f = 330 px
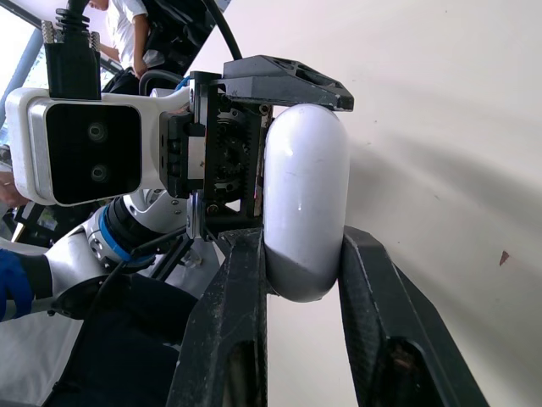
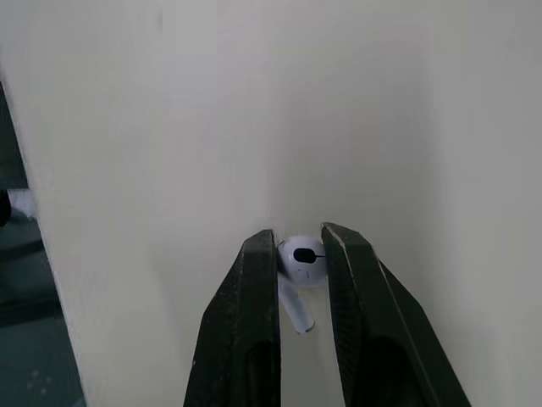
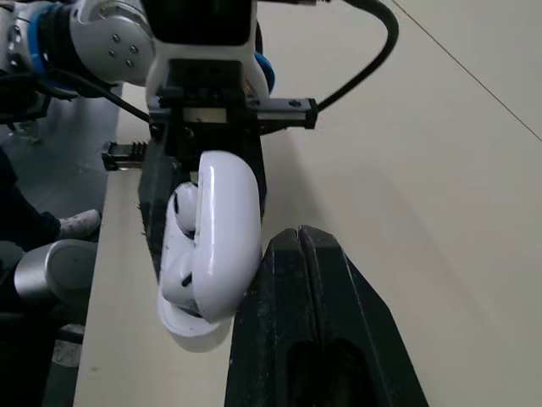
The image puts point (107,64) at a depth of 9.1 in.
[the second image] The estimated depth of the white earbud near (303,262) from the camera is 3.7 in.
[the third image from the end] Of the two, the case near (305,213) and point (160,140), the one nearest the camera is the case near (305,213).
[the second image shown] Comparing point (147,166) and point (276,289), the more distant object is point (147,166).
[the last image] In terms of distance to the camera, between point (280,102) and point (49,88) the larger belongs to point (49,88).
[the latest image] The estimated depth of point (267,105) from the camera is 6.0 in.
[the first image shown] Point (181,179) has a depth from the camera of 5.9 in.
